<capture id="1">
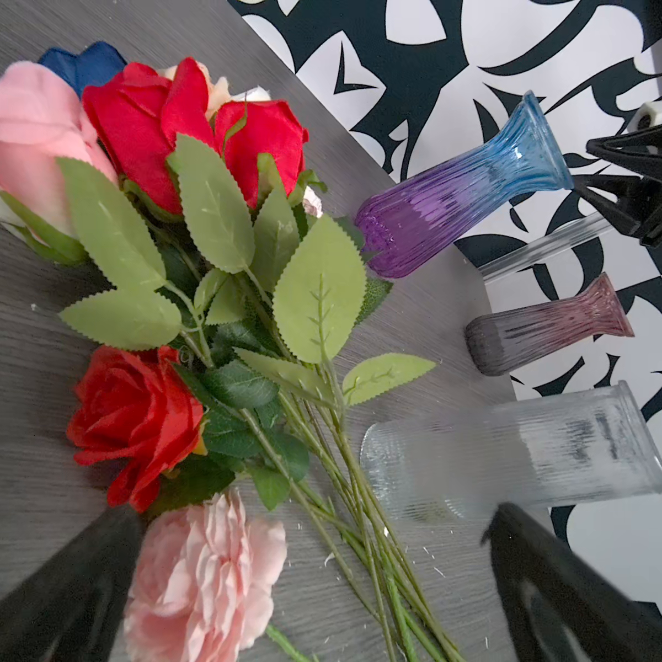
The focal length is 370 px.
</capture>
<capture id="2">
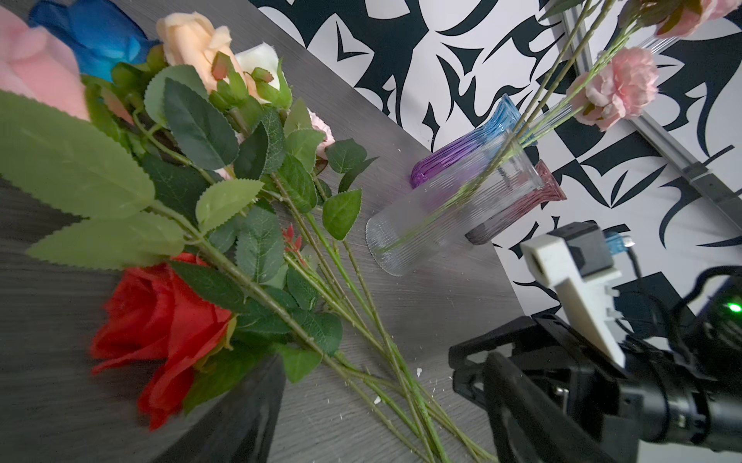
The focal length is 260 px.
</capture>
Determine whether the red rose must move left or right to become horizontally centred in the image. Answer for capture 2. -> Right.
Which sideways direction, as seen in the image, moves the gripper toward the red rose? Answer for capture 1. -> Left.
